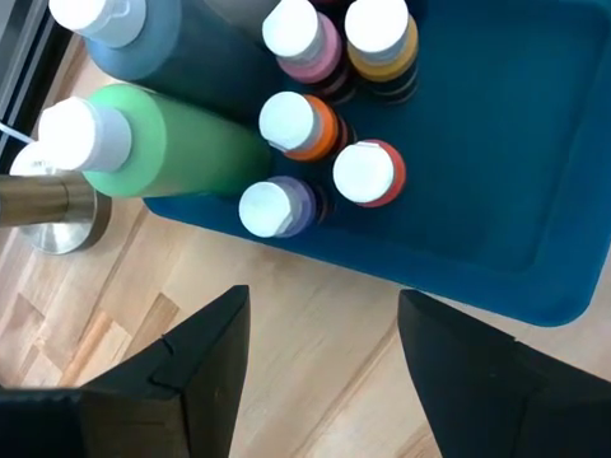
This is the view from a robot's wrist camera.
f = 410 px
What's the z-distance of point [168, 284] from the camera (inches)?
Roughly 13.2 inches from the viewpoint.

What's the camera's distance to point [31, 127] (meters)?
It's 0.354 meters away.

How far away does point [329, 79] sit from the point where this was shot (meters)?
Around 0.228 meters.

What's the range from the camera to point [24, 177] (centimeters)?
Close to 30.6 centimeters.

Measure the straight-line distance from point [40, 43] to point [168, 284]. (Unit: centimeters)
Looks like 22.8 centimeters.

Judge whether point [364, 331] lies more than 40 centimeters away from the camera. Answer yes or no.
No.

